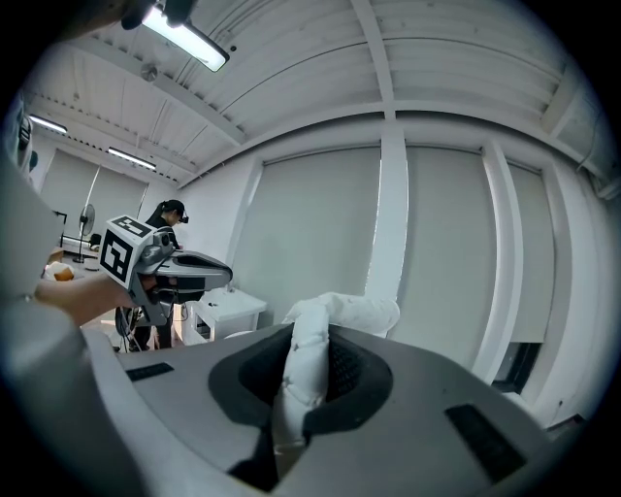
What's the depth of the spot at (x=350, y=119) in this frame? It's roughly 1251 mm from the lens.
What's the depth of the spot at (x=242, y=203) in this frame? It's roughly 1867 mm from the lens.
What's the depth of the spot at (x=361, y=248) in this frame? It's roughly 1252 mm from the lens.
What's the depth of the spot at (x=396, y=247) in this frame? It's roughly 951 mm from the lens.
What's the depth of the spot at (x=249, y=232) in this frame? It's roughly 1848 mm from the lens.
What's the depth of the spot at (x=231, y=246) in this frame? It's roughly 1798 mm from the lens.
